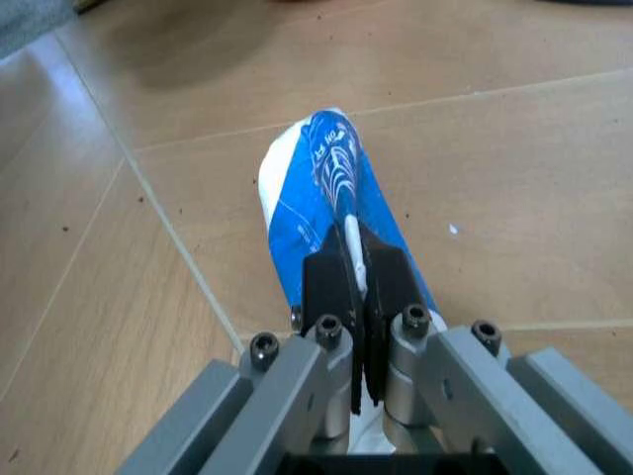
> From this vantage point, how far off is the spot at pixel x=26, y=109?
41.2 cm
> Which is nearer to us in this shot, the spot at pixel x=236, y=124 or the spot at pixel x=21, y=448?
the spot at pixel x=21, y=448
> Range to the spot at pixel x=565, y=405?
6.4 cm
